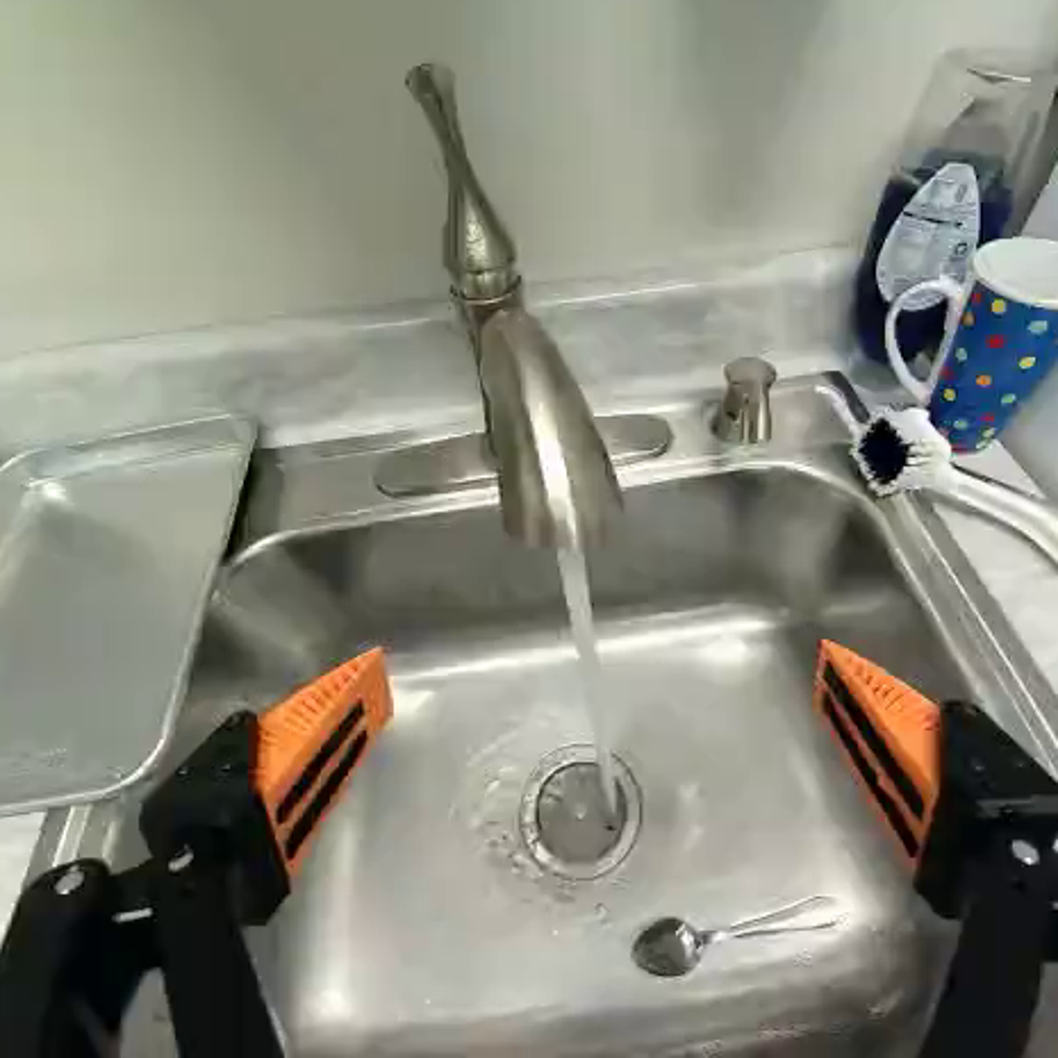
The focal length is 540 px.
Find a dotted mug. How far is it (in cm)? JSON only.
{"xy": [1034, 294], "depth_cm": 36.3}
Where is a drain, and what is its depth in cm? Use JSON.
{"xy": [567, 831], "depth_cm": 50.0}
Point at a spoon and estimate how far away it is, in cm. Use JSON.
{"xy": [670, 945], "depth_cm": 43.9}
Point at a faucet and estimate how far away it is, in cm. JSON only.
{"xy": [554, 465], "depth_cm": 21.4}
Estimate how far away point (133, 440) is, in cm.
48.6
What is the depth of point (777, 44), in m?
0.361
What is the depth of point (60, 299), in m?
0.417
